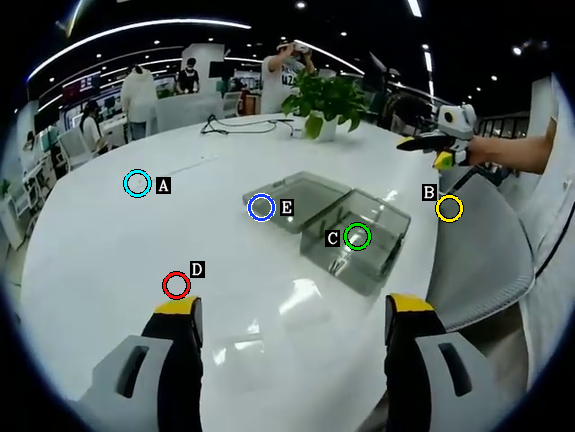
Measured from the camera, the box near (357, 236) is 0.289 meters away.
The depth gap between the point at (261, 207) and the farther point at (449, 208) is 0.094 meters.
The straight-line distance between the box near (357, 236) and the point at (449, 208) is 0.322 meters.
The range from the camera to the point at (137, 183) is 0.350 meters.
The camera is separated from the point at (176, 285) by 0.183 meters.
